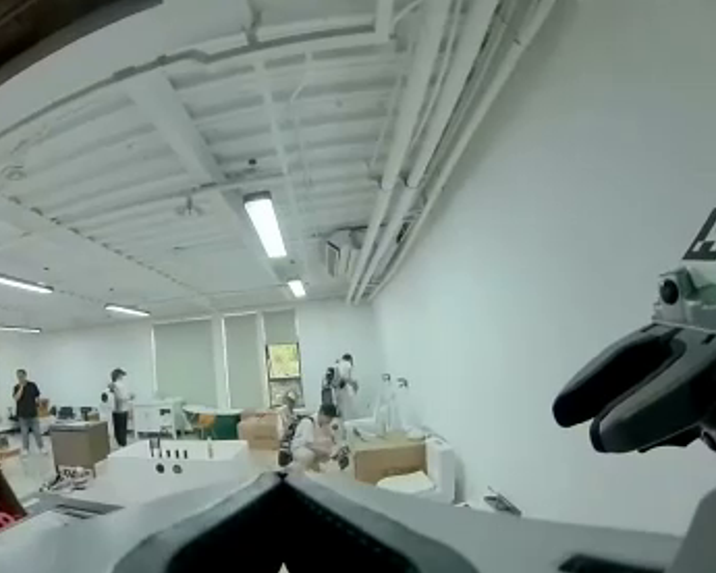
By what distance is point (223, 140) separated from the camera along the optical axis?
1813mm

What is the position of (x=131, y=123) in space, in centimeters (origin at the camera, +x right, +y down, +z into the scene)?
(-123.6, -99.8, 141.3)

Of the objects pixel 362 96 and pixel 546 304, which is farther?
pixel 362 96

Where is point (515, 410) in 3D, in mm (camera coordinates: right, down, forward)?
(932, 678, 1709)

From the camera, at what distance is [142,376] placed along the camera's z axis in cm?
380.6

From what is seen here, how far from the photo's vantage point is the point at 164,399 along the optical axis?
3.966m

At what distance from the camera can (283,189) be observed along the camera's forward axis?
8.045 feet

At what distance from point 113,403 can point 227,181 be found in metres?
3.906

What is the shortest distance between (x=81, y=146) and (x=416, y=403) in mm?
3929

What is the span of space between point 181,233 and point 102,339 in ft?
8.438

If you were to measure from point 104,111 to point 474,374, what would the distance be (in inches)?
113.14

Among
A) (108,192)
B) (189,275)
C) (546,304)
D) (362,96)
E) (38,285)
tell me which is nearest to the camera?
(546,304)

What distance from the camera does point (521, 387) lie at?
5.464 feet

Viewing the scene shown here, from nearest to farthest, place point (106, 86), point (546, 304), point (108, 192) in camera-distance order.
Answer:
1. point (106, 86)
2. point (546, 304)
3. point (108, 192)

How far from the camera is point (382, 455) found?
8.589 ft

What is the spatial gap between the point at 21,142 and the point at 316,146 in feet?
6.321

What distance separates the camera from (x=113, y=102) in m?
1.229

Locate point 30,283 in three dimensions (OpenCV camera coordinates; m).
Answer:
(-3.694, -0.147, 2.364)

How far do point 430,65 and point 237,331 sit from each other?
4.279 meters

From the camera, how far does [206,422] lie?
421.7 cm

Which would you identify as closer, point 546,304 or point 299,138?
point 546,304

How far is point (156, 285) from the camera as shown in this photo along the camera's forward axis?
3883 millimetres

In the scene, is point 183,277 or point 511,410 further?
point 183,277
